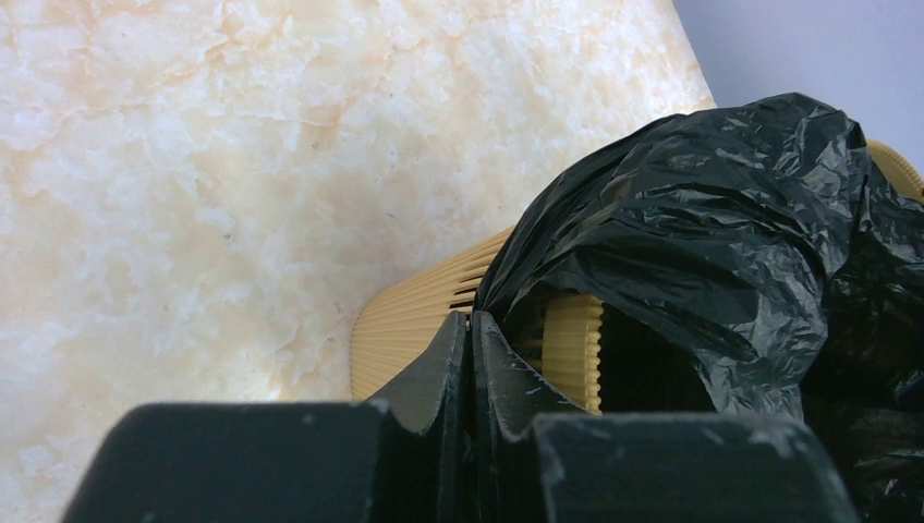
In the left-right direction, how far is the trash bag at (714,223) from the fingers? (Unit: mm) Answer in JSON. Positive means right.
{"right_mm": 50}

